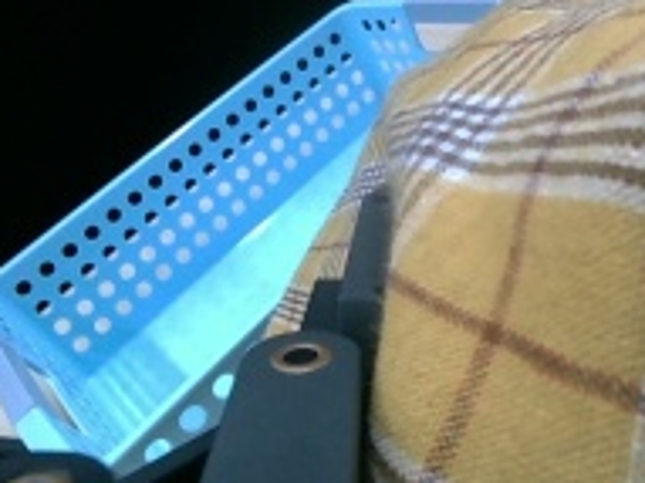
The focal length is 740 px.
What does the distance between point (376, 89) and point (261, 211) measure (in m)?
0.117

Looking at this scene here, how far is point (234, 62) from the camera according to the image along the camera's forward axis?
1.309m

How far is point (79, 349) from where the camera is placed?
0.442 metres

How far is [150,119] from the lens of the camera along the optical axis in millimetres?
1259

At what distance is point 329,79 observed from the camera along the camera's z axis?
49.0 cm

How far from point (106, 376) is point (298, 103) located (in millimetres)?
201

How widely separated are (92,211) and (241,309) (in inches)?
3.93

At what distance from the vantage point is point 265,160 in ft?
1.569

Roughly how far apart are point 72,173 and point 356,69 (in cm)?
83.5

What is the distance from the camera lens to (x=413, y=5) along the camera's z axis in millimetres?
430

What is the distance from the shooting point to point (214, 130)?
0.460 m

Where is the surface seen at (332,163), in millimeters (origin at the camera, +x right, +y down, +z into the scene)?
(8, -53, 500)

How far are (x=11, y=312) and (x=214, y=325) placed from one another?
10.5 cm

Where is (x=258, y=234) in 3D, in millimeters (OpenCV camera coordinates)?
(-39, -5, 478)

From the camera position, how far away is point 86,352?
17.51 inches

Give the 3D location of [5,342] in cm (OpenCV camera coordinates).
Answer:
(-14.2, 4.5, 35.9)

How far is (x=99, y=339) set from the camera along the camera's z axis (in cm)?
44.7

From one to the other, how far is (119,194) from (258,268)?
8.9cm
